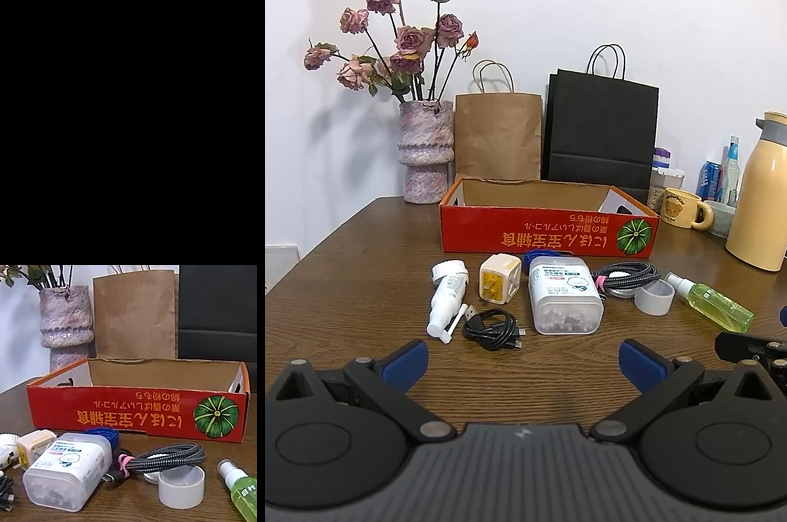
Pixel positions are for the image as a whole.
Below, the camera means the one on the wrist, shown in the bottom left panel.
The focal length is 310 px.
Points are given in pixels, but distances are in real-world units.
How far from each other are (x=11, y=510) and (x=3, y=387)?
771 mm

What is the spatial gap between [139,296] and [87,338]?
0.529ft

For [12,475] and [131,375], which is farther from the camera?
[131,375]

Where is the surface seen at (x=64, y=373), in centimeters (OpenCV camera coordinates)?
(-12.2, -4.0, 58.2)

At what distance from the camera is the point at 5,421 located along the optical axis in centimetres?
54.9

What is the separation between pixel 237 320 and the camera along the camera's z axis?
1.975ft

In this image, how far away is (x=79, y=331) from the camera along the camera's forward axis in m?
0.734

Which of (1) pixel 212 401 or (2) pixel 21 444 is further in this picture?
(1) pixel 212 401

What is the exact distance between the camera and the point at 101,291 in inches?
29.46

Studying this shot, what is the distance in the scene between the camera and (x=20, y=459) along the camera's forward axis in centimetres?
35.2

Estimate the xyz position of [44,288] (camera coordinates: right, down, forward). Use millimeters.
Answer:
(-204, -259, 708)

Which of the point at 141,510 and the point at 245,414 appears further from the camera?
the point at 245,414

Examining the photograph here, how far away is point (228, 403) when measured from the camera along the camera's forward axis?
1.251 ft

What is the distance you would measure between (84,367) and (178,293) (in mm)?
272

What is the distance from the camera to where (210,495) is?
0.288 metres

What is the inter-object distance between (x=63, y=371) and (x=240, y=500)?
1.381ft

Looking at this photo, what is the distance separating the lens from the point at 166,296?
0.690 meters

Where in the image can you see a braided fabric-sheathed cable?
(166,459)
